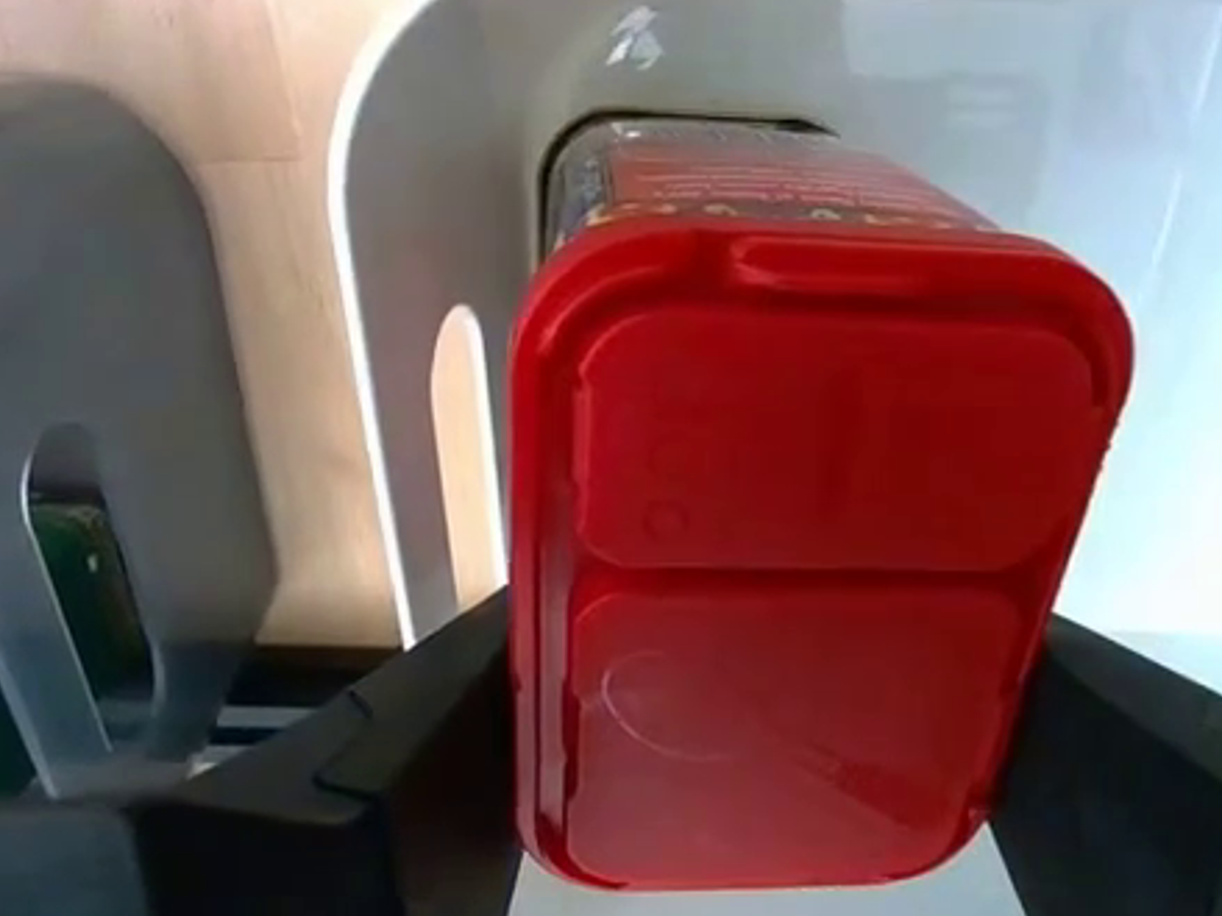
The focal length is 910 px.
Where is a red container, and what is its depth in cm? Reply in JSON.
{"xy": [825, 363], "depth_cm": 6.3}
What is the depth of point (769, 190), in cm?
7.6
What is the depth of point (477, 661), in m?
0.080
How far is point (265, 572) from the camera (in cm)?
20.2
